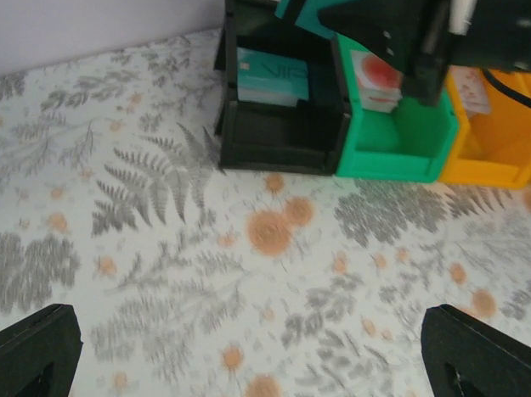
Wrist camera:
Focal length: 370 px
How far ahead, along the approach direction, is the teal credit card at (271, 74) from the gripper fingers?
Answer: roughly 36.3 cm
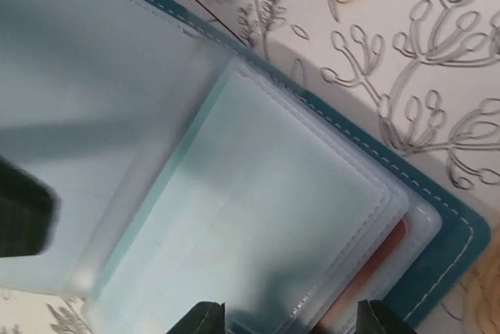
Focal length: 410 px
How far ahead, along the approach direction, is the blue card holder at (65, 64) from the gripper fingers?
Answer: roughly 2.3 cm
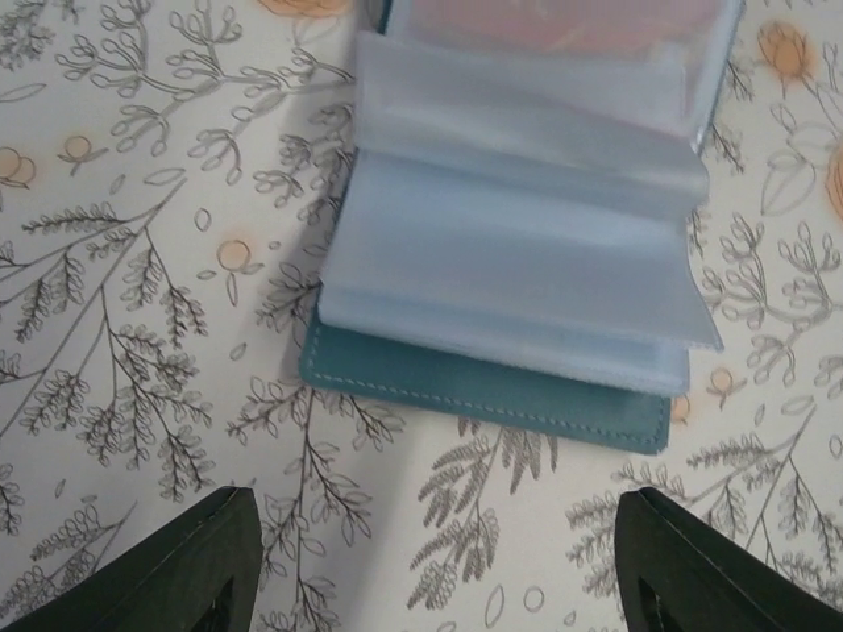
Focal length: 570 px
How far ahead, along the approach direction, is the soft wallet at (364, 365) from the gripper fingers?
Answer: roughly 5.7 cm
